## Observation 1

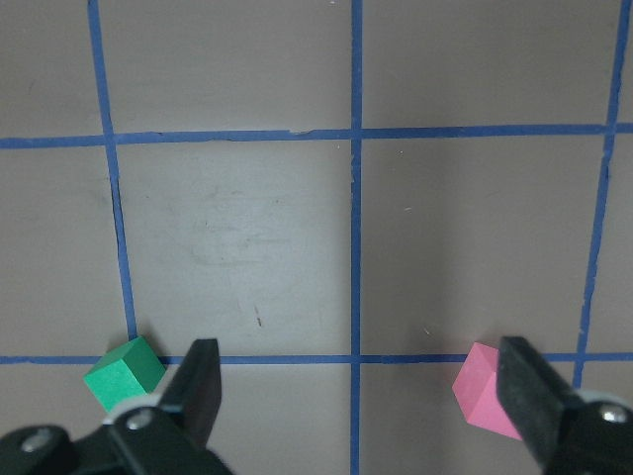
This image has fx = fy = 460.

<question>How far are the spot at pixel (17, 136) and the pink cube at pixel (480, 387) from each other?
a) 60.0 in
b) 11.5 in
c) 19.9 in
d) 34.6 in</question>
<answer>c</answer>
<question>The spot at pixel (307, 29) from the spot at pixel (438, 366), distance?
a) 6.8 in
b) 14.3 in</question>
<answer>b</answer>
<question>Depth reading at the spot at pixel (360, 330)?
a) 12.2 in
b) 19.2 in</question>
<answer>b</answer>
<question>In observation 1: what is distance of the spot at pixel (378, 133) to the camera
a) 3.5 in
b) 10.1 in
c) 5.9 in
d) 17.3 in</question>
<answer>d</answer>
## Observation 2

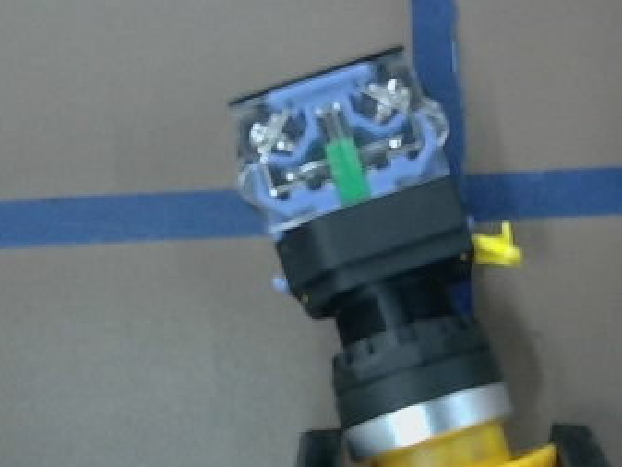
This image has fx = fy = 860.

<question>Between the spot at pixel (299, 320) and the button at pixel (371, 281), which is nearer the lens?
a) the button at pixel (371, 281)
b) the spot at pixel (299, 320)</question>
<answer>a</answer>
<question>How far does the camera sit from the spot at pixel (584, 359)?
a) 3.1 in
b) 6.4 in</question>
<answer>b</answer>
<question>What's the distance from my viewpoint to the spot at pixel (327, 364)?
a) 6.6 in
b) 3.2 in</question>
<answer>a</answer>
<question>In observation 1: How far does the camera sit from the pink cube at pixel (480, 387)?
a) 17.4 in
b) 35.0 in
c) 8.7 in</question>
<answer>a</answer>
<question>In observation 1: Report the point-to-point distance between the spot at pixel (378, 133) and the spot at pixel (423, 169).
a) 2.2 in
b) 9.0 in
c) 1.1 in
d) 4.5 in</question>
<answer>a</answer>
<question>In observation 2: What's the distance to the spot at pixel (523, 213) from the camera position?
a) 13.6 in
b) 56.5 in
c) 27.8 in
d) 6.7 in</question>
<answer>d</answer>
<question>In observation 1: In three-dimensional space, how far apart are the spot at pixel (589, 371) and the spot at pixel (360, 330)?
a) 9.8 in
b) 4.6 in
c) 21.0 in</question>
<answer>a</answer>
